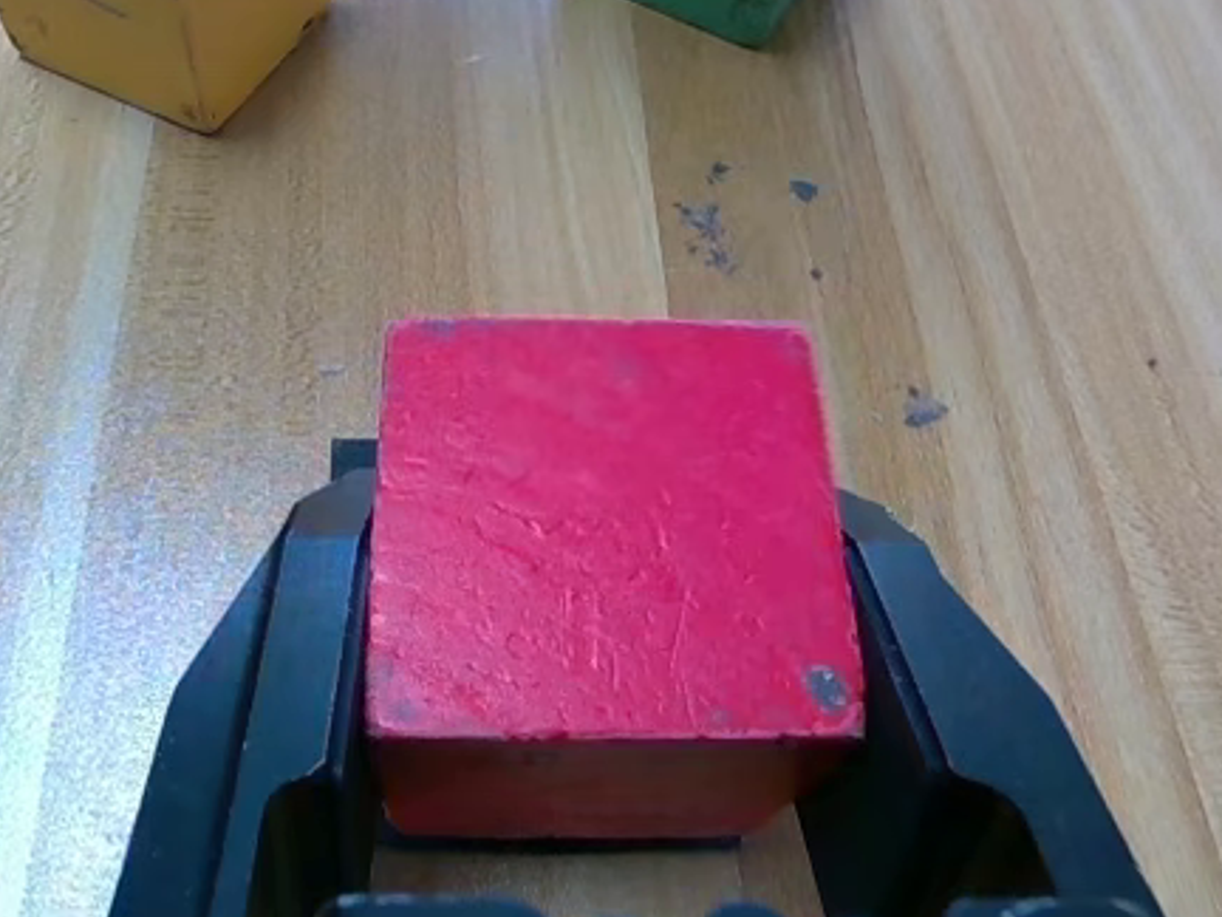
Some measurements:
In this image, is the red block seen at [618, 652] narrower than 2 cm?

no

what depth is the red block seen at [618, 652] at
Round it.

It's roughly 0.09 m from the lens.

